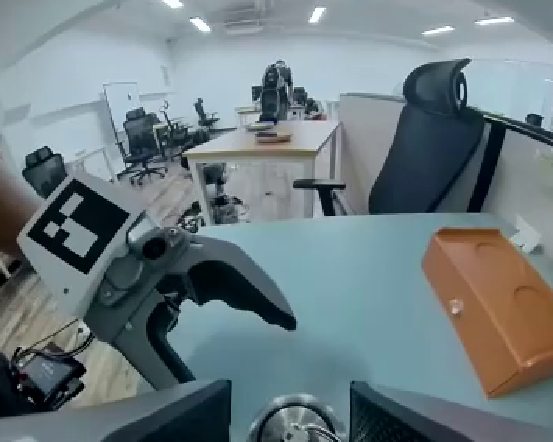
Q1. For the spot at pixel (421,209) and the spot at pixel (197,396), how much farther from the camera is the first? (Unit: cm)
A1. 56.2 cm.

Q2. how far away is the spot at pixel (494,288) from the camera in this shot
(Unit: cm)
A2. 22.5 cm.

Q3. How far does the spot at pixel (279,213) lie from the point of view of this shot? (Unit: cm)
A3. 233.7 cm.

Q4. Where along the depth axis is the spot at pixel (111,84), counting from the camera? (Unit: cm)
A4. 359.3 cm.

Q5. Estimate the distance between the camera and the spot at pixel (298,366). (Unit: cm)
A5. 24.2 cm.

